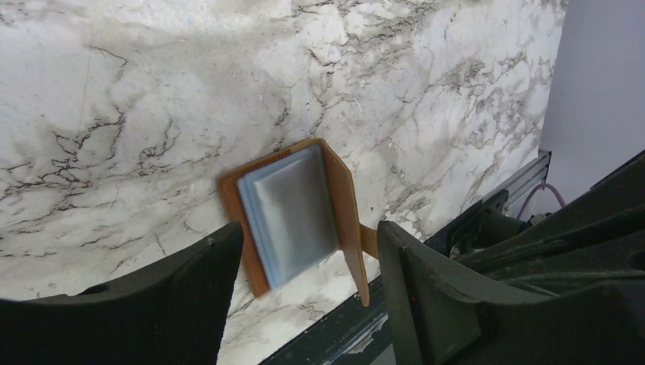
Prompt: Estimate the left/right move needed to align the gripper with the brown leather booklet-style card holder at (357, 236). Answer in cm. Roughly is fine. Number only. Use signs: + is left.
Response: -3

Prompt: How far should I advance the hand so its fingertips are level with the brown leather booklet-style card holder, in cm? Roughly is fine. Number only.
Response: 3

